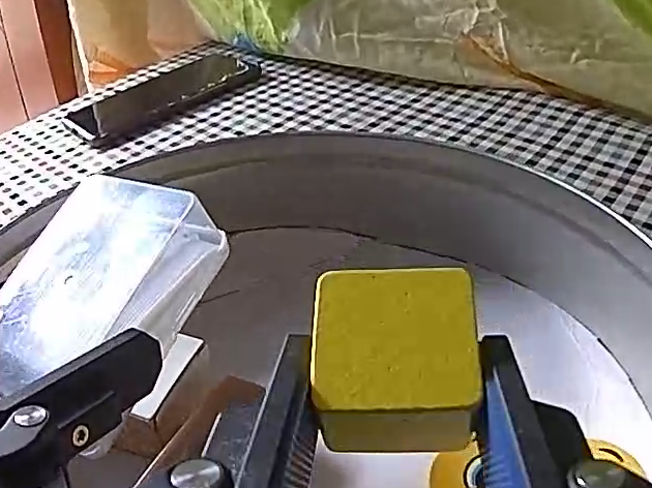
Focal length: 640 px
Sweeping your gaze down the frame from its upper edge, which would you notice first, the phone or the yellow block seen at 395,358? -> the phone
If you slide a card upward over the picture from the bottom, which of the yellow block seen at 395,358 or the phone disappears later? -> the phone
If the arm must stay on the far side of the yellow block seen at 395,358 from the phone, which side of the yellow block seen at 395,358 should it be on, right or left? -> right
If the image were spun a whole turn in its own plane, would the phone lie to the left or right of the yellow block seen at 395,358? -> left
